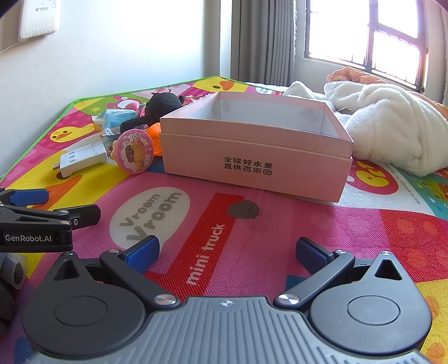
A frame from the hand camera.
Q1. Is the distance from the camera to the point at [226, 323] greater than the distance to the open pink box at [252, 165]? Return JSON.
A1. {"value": false}

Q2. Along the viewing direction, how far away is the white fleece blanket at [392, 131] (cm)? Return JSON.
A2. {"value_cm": 25.6}

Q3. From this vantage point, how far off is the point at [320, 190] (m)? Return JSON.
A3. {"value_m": 0.189}

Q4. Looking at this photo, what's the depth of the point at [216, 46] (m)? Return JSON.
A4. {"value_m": 1.148}

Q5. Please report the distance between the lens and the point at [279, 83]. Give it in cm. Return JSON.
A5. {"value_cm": 175.0}

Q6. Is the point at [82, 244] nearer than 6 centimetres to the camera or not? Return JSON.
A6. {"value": false}

